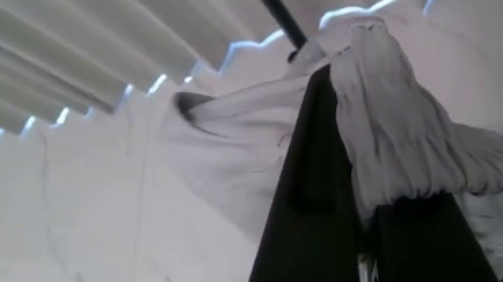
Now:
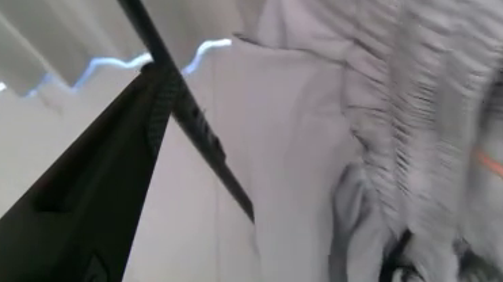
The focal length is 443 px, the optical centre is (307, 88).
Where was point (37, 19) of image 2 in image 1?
[184, 17]
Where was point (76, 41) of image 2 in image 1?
[216, 30]
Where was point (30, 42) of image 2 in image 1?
[181, 37]
